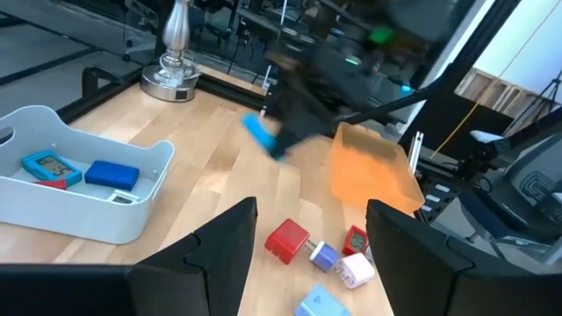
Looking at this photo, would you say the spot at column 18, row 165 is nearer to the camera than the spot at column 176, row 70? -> Yes.
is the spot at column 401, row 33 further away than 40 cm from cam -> No.
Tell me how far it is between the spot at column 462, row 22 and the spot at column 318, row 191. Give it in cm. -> 327.5 cm.
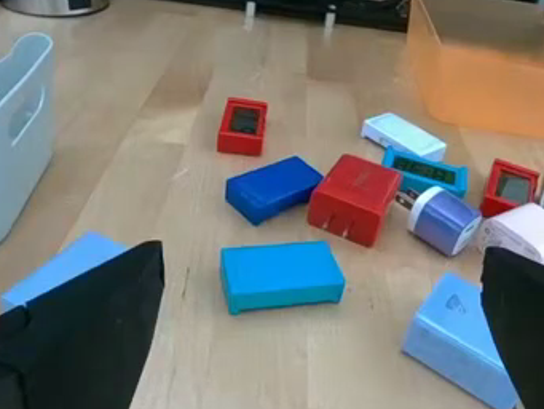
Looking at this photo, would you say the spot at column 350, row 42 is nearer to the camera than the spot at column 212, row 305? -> No.
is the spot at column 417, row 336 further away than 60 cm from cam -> No.
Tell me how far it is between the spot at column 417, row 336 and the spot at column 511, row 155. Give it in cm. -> 26.4 cm.
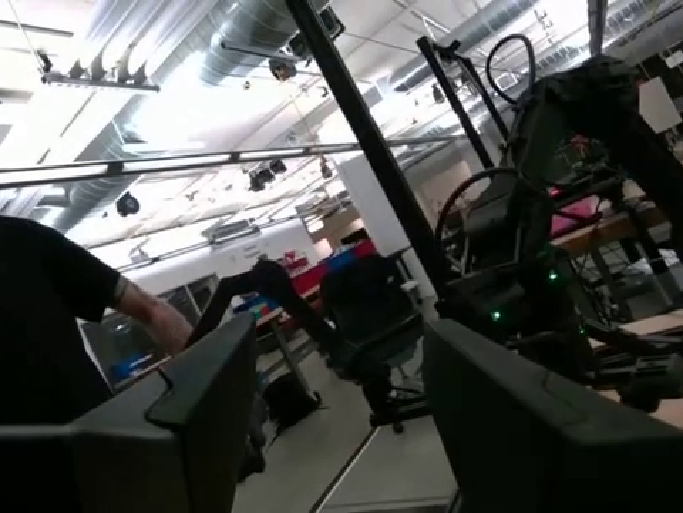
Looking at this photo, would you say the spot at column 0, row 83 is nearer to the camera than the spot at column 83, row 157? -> Yes.
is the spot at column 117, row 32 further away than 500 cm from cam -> No.
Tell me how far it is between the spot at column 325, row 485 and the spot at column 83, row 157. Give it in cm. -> 276.5 cm.
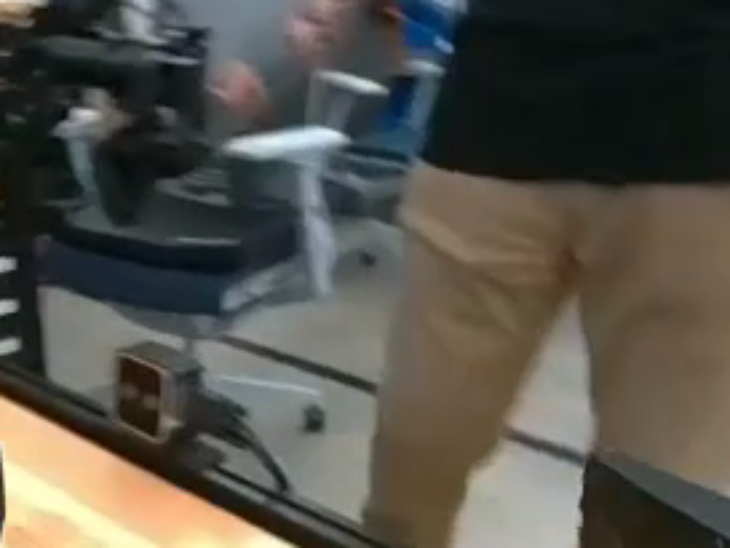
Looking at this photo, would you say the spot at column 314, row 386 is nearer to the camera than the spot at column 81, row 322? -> No.
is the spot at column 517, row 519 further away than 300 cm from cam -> No.
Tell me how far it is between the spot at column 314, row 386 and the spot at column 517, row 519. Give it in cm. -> 74.1 cm.
